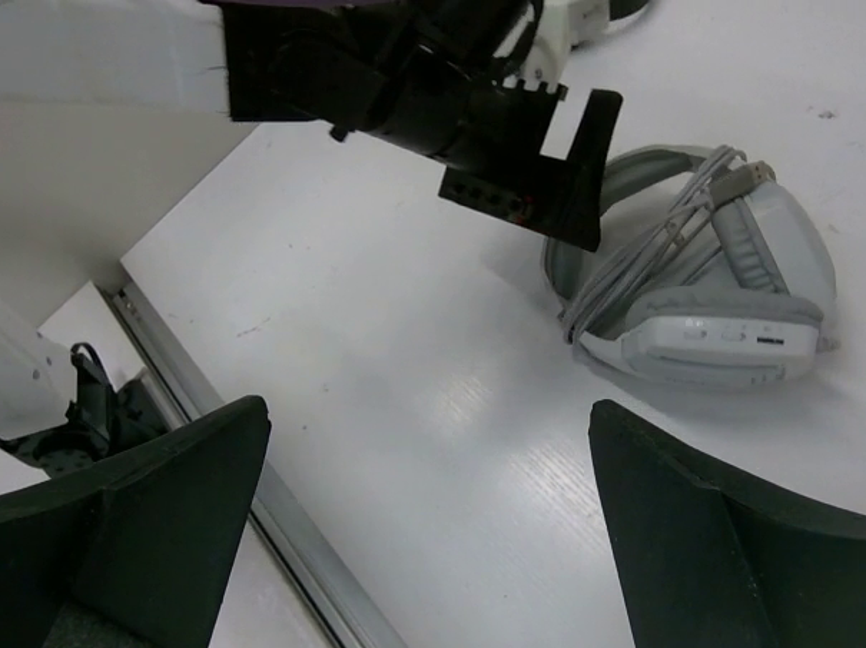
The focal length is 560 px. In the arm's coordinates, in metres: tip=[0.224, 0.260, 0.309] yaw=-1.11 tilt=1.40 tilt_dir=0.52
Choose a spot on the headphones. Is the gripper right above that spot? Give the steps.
Headphones: at (757, 329)
Spot straight below the gripper: (585, 563)
Offset right in the picture ≈ 0.126 m
Offset up in the picture ≈ 0.110 m
Picture right, in the arm's axes = (cos(yaw), sin(yaw)) = (cos(-1.11), sin(-1.11)) = (0.445, -0.896)
Picture up, in the arm's axes = (-sin(yaw), cos(yaw)) = (0.896, 0.445)
Move = offset right × picture right + offset up × picture up = 0.126 × (0.445, -0.896) + 0.110 × (0.896, 0.445) = (0.155, -0.064) m
Target = tip + move = (0.224, 0.260) + (0.155, -0.064) = (0.379, 0.196) m
Length of the move = √(0.155² + (-0.064)²) = 0.168 m
Lined up (within 0.02 m)? 0.168 ≥ 0.02, so no
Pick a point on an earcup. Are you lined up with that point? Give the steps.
Earcup: at (679, 301)
Spot straight below the gripper: (585, 563)
Offset right in the picture ≈ 0.088 m
Offset up in the picture ≈ 0.138 m
Picture right, in the arm's axes = (cos(yaw), sin(yaw)) = (cos(-1.11), sin(-1.11)) = (0.445, -0.896)
Picture up, in the arm's axes = (-sin(yaw), cos(yaw)) = (0.896, 0.445)
Move = offset right × picture right + offset up × picture up = 0.088 × (0.445, -0.896) + 0.138 × (0.896, 0.445) = (0.163, -0.017) m
Target = tip + move = (0.224, 0.260) + (0.163, -0.017) = (0.387, 0.243) m
Length of the move = √(0.163² + (-0.017)²) = 0.164 m
Lined up (within 0.02 m)? 0.164 ≥ 0.02, so no
